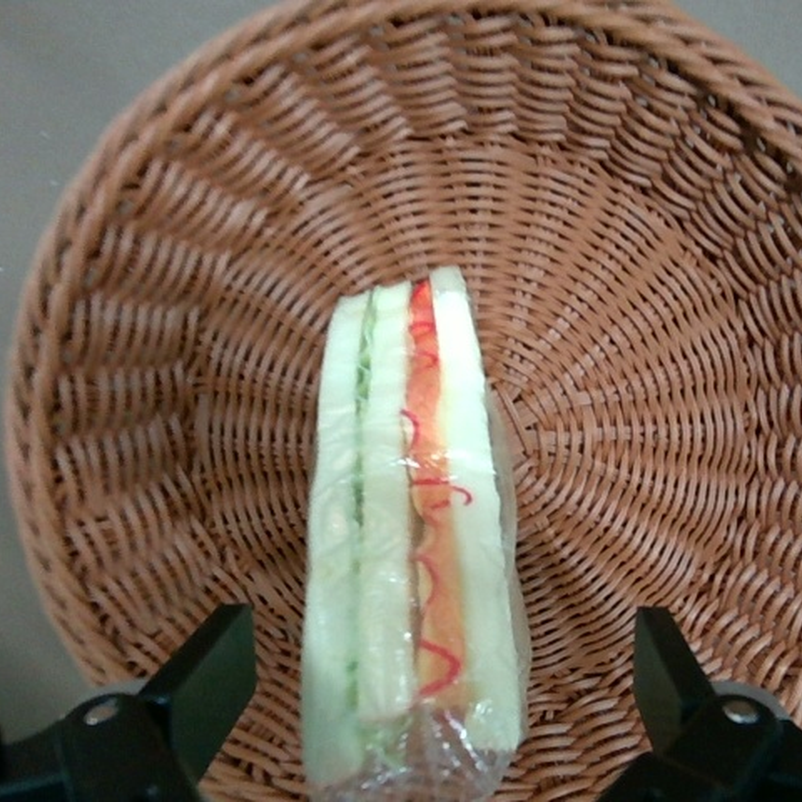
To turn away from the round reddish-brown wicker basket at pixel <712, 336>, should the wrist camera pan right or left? Left
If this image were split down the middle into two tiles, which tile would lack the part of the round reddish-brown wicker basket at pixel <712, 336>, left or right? Left
